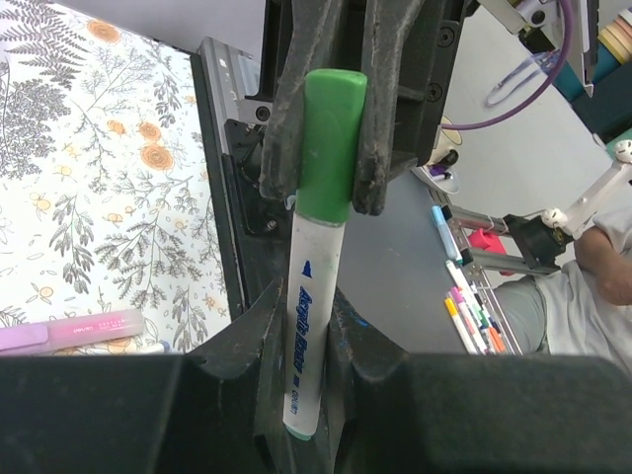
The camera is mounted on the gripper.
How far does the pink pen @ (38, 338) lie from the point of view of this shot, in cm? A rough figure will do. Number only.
29
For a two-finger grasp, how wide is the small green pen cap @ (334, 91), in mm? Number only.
11
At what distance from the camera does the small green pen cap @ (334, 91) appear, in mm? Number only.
73
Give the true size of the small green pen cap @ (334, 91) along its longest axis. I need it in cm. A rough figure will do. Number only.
3
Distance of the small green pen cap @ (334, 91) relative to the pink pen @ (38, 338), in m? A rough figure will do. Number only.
0.32
